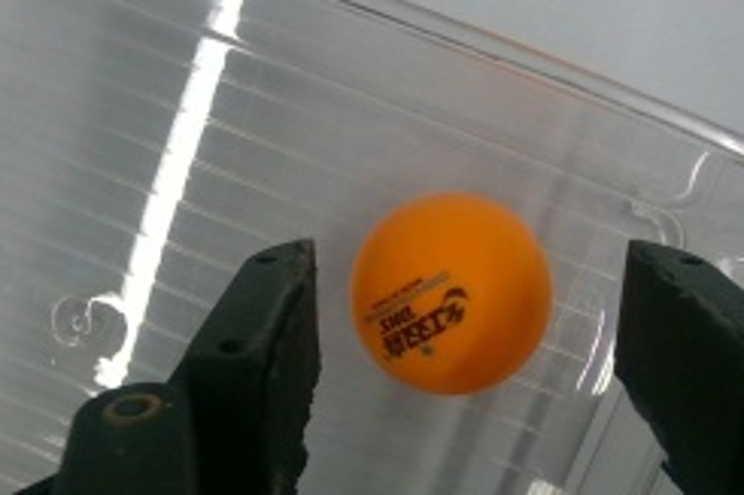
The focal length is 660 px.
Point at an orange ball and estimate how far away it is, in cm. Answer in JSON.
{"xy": [450, 280], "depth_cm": 11.5}
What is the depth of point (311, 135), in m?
0.16
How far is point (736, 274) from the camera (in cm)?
16.1
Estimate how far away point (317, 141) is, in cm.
15.9
